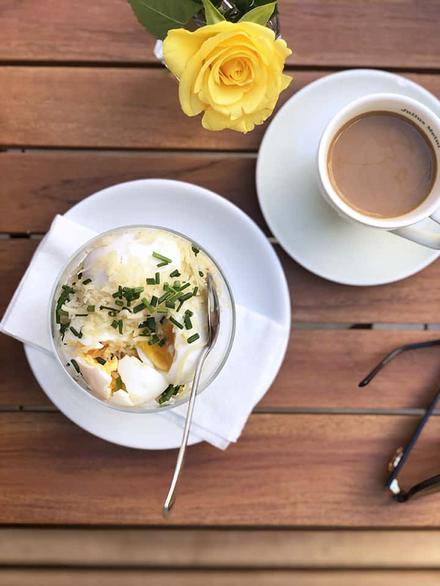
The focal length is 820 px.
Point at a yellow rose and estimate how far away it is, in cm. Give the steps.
Location: (227, 73)
Endpoints: (162, 49), (281, 90)
Span in the image = sqrt((281 - 162)^2 + (90 - 49)^2) = 126 px
Actual span: about 6.6 cm
Distance from the camera = focal length * actual span / span in the image = 820 * 6.6 / 126 = 43.0 cm
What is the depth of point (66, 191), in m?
0.56
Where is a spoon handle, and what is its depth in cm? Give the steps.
Location: (185, 436)
Endpoints: (165, 516), (206, 346)
Span in the image = sqrt((206 - 165)^2 + (516 - 346)^2) = 175 px
Actual span: about 10.2 cm
Distance from the camera = focal length * actual span / span in the image = 820 * 10.2 / 175 = 47.8 cm
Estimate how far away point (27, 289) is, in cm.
51.5
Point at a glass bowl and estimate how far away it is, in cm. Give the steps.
Location: (213, 354)
Endpoints: (50, 303), (231, 340)
Span in the image = sqrt((231 - 50)^2 + (340 - 303)^2) = 185 px
Actual span: about 11.0 cm
Distance from the camera = focal length * actual span / span in the image = 820 * 11.0 / 185 = 48.8 cm
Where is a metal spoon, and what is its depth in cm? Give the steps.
Location: (195, 386)
Endpoints: (164, 516), (212, 276)
Span in the image = sqrt((212 - 164)^2 + (516 - 276)^2) = 245 px
Actual span: about 14.1 cm
Distance from the camera = focal length * actual span / span in the image = 820 * 14.1 / 245 = 47.2 cm
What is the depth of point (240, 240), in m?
0.53
